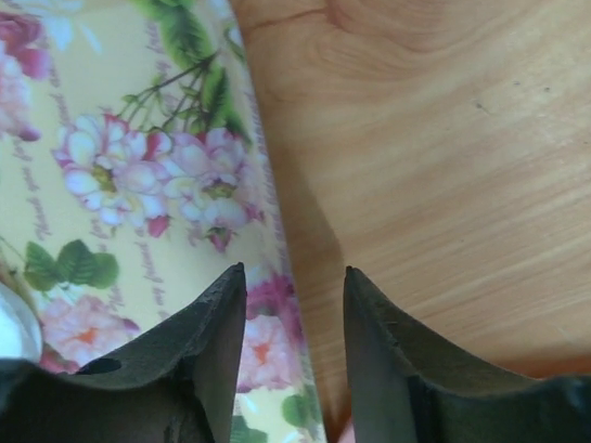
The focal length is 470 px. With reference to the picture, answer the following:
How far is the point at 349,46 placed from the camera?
0.441 feet

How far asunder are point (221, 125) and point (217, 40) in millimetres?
25

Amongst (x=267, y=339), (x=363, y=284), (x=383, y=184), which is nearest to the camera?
(x=363, y=284)

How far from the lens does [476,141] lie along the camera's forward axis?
0.456 ft

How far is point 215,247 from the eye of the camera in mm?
160

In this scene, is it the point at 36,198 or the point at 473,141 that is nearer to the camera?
the point at 473,141

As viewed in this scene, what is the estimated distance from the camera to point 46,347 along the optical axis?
0.180 meters

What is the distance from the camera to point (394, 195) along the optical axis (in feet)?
0.485

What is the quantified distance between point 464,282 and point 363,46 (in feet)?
0.269

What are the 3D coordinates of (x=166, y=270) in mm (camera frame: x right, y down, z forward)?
(-45, 17, 164)

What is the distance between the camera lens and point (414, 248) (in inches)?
6.02

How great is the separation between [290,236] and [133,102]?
6.5 cm

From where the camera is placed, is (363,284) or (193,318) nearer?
(193,318)

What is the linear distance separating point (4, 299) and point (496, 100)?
0.577 feet

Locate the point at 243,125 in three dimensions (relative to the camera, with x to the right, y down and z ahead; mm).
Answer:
(-16, -29, 143)

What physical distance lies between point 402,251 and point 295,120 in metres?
0.055

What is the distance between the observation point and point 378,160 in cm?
14.5

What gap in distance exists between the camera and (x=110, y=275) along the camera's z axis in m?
0.167

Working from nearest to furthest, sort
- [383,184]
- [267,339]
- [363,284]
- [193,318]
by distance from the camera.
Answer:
1. [193,318]
2. [363,284]
3. [383,184]
4. [267,339]

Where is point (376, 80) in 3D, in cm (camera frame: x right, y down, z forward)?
(2.4, -4.1, 13.7)

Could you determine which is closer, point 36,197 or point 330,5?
point 330,5

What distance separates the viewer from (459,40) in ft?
0.427

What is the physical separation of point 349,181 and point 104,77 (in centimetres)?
8.3
